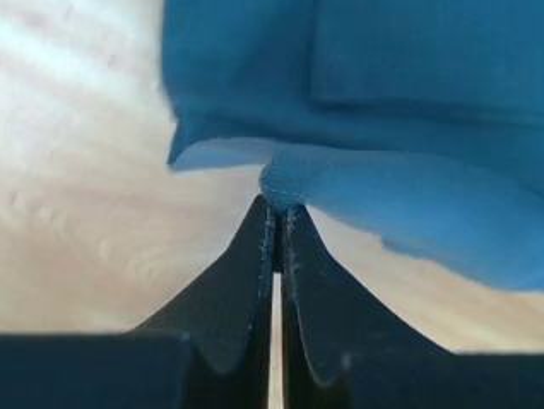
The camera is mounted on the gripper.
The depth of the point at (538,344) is 15.2 inches.
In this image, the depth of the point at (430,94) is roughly 12.4 inches.
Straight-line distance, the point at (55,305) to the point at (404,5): 8.9 inches.
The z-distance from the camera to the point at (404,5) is 11.8 inches.
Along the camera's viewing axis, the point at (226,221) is 13.3 inches out.
